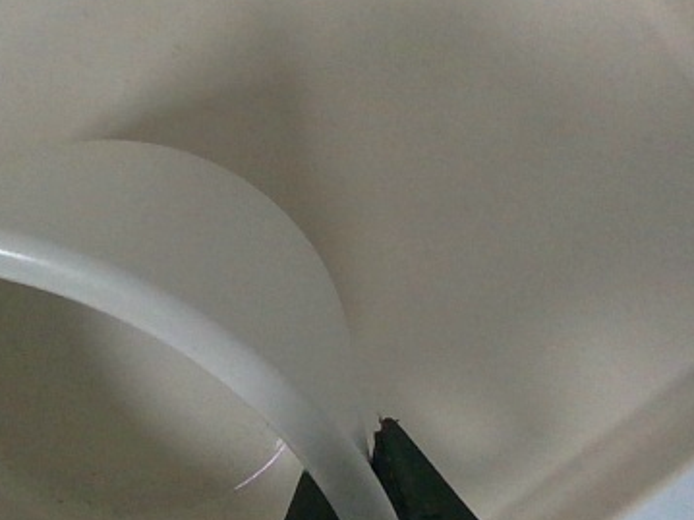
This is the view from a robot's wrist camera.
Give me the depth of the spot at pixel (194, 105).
16.4 cm

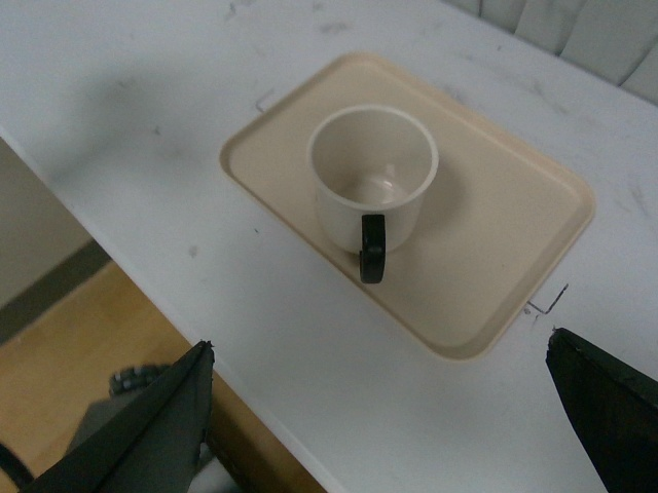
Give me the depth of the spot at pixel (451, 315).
32.8 cm

